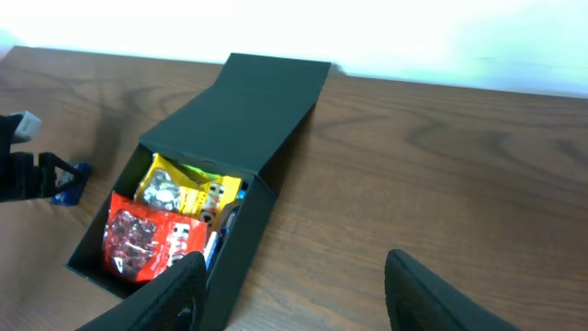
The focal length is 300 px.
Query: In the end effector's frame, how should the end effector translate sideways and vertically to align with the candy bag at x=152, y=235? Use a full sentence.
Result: The in-plane displacement from the gripper axis to the candy bag at x=152, y=235 amounts to 6.7 in left and 6.2 in down.
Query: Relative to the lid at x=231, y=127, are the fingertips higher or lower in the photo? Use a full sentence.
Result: In the photo, the fingertips appear lower than the lid at x=231, y=127.
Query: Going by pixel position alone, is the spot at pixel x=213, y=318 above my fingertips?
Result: No.
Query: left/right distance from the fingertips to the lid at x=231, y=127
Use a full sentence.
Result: The side-to-side move that centers the gripper on the lid at x=231, y=127 is 3.4 in left.
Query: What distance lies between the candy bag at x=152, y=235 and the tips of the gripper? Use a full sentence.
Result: The candy bag at x=152, y=235 is located 12.5 in from the end effector's fingertips.
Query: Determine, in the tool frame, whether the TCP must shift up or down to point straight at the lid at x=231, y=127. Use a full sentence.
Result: For pointing at the lid at x=231, y=127, the required vertical shift in the gripper's own frame is down.
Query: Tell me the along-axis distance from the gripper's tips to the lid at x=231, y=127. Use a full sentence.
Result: The remaining forward travel before the fingers are even with the lid at x=231, y=127 is 13.2 in.
